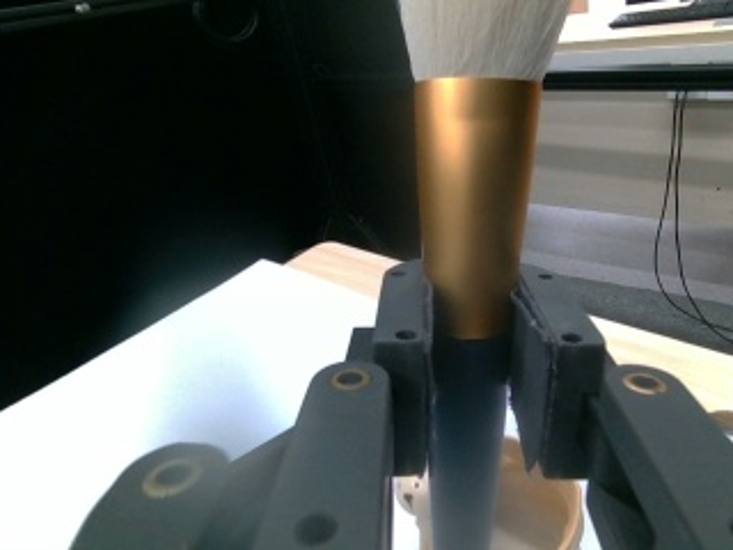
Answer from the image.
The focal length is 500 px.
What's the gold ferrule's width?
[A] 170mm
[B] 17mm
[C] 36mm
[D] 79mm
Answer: B
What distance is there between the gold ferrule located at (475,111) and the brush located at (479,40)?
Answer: 10mm
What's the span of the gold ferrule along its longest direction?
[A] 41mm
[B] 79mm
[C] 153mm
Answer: A
